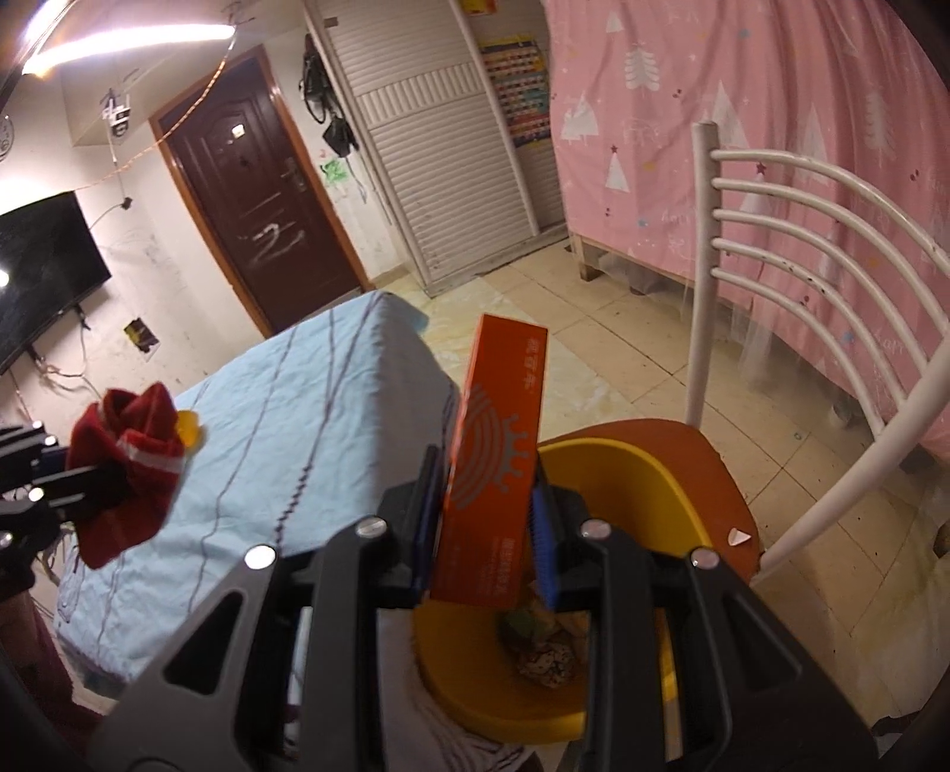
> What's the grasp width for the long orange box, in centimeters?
2.4 cm
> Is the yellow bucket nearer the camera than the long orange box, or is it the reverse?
The long orange box
